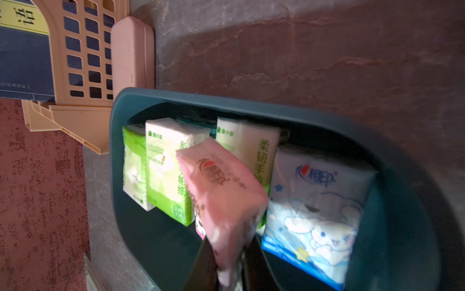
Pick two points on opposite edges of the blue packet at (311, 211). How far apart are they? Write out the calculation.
Actual size ~ 7.3 cm
Edge pixels: (295, 266), (328, 154)
Apparent size = sqrt((328 - 295)**2 + (266 - 154)**2) = 117 px
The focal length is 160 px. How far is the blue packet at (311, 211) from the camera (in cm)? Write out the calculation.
Depth = focal length * actual size / apparent size = 160 * 7.3 / 117 = 10.0 cm
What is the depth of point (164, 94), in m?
0.114
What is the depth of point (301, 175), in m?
0.099
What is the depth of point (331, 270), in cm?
9.6
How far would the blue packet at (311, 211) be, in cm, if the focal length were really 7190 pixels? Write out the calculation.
Depth = focal length * actual size / apparent size = 7190 * 7.3 / 117 = 448.6 cm
